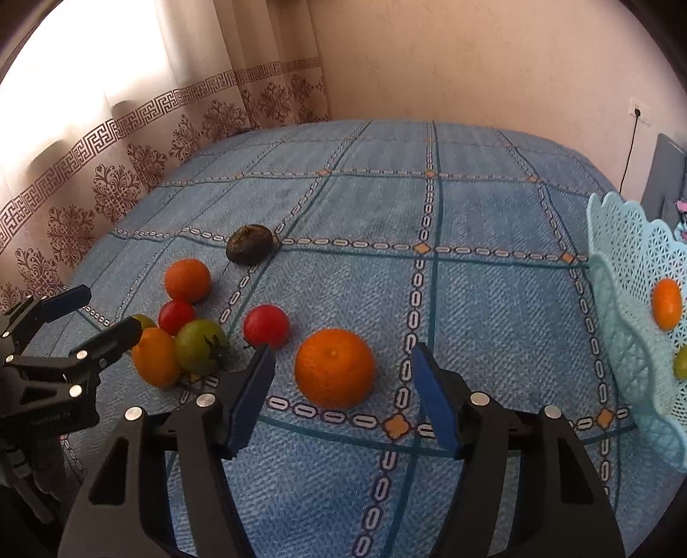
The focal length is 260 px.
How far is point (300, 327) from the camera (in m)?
0.161
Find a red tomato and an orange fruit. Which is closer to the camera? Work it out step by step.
Red tomato: pixel (177, 312), depth ~ 15.8 cm
Orange fruit: pixel (335, 363), depth ~ 11.1 cm
Compare the depths: 11.1 < 15.8
Closer: orange fruit
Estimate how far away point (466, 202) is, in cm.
22.2
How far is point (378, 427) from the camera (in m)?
0.112
